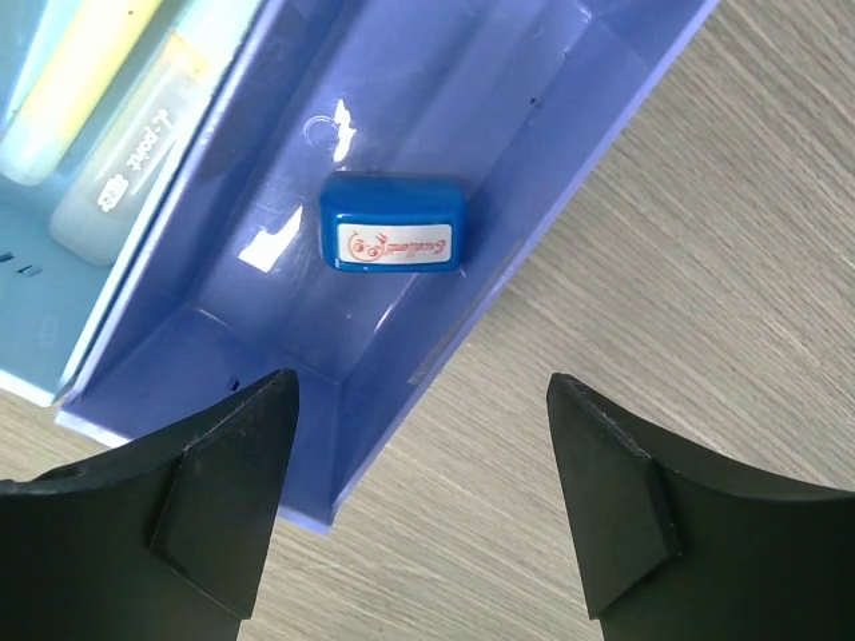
How far must the end effector move forward until its tips are level with the purple-blue bin located at x=401, y=80? Approximately 9 cm
